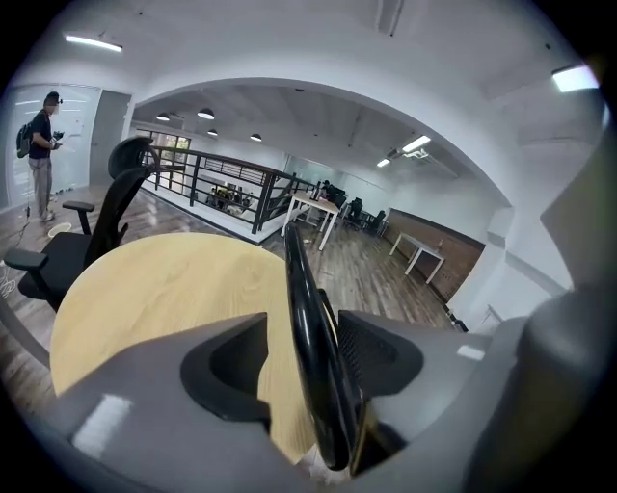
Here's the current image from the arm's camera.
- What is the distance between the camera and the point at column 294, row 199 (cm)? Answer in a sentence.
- It's 221 cm away.
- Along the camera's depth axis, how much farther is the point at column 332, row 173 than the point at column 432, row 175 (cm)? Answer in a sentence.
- The point at column 332, row 173 is farther by 185 cm.
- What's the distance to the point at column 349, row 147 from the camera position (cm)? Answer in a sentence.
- Its depth is about 501 cm.
